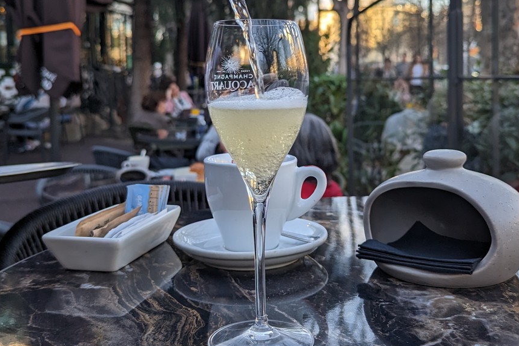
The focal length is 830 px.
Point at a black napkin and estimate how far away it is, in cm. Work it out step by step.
Pixel: (427, 251)
Edges: (358, 247), (484, 255)
Span in the image = sqrt((484 - 358)^2 + (255 - 247)^2) = 126 px
Physical span ≈ 10.3 cm
Depth = focal length * physical span / span in the image = 830 * 10.3 / 126 = 67.8 cm
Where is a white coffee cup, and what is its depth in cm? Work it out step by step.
Pixel: (238, 202)
Edges: (209, 205), (324, 191)
Span in the image = sqrt((324 - 209)^2 + (205 - 191)^2) = 116 px
Physical span ≈ 10.0 cm
Depth = focal length * physical span / span in the image = 830 * 10.0 / 116 = 71.6 cm
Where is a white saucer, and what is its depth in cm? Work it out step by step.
Pixel: (244, 261)
Edges: (177, 246), (321, 245)
Span in the image = sqrt((321 - 177)^2 + (246 - 245)^2) = 144 px
Physical span ≈ 12.5 cm
Depth = focal length * physical span / span in the image = 830 * 12.5 / 144 = 72.0 cm
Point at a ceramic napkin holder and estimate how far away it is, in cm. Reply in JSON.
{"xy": [453, 217], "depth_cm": 72.7}
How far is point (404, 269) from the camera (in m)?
0.671
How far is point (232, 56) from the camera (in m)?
0.611
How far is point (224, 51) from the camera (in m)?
0.611
